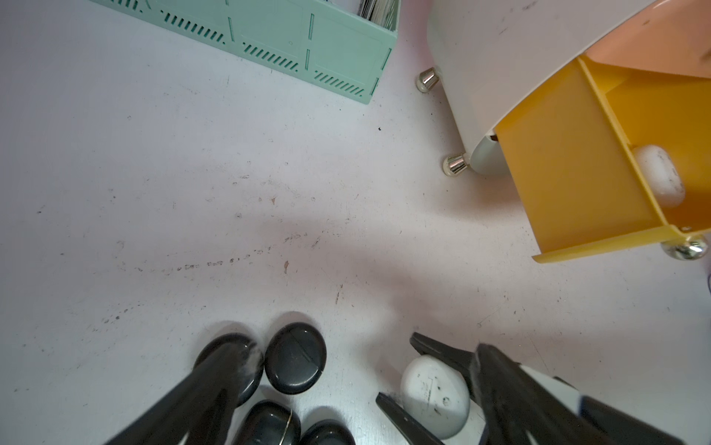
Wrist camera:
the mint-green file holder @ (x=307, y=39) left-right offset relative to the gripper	5.0 cm to the left.
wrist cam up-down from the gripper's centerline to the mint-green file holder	12.6 cm up.
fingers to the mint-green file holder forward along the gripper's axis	24.3 cm.
